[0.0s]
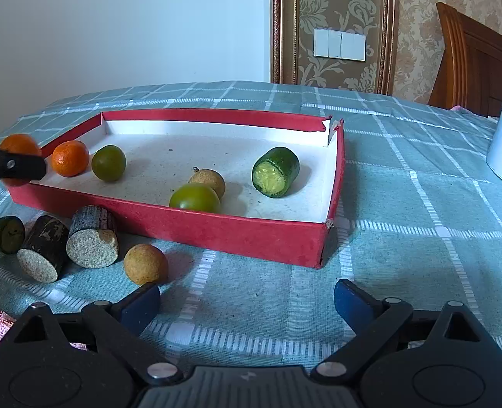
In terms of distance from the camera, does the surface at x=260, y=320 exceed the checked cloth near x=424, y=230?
no
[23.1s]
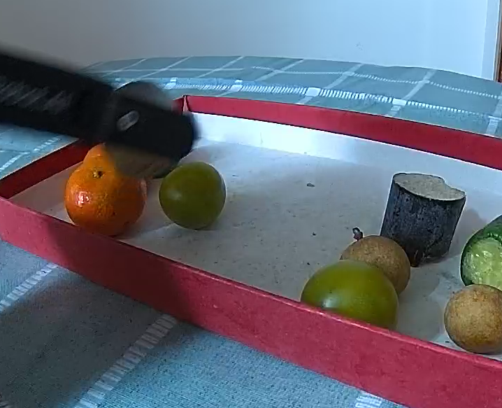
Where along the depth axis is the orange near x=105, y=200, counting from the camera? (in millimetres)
257
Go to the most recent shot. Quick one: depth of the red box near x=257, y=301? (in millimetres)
166
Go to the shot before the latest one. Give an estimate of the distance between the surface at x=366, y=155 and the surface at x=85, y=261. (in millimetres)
292
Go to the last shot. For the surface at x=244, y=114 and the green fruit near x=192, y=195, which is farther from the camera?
surface at x=244, y=114
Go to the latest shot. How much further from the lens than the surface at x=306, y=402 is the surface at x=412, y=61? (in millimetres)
702
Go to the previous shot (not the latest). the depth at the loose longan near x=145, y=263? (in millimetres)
148
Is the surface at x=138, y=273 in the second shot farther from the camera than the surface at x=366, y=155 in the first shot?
no
